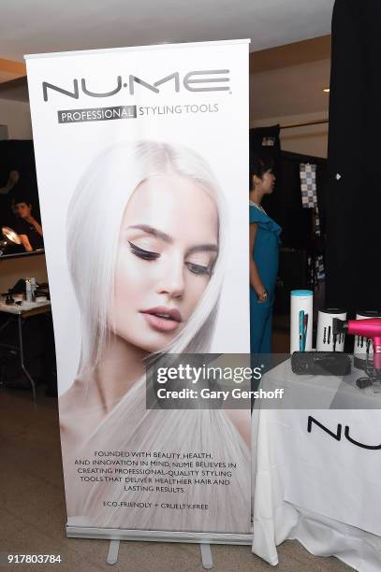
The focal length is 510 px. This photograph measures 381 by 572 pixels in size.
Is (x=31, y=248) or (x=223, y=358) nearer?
(x=223, y=358)

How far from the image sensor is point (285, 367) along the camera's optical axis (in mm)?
1859

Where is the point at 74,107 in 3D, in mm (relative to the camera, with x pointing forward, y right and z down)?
(1686, -383, -591)

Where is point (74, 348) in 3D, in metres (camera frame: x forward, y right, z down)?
(1.87, -0.42, 0.23)

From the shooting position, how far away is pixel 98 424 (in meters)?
1.92

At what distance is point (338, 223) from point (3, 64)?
2.52m

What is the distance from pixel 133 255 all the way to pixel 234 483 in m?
0.92

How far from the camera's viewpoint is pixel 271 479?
175cm

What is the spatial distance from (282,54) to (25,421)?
10.5 feet

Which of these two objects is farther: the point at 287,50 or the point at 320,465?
the point at 287,50

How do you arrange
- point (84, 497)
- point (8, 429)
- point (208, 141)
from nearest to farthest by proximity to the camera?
1. point (208, 141)
2. point (84, 497)
3. point (8, 429)

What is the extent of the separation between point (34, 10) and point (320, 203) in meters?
4.04

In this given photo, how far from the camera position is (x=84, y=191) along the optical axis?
175cm

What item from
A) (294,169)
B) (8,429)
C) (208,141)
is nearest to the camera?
(208,141)

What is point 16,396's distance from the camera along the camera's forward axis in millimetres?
3547

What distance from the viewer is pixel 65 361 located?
74.3 inches

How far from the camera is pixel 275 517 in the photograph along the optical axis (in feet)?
6.03

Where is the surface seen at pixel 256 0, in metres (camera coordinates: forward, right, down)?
(2.35, 0.31, -1.31)

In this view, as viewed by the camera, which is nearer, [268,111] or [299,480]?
[299,480]

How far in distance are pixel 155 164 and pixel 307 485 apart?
1.21m

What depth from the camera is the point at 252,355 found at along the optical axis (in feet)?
8.04

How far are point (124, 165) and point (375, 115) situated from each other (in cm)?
110

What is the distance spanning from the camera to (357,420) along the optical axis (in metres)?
1.63
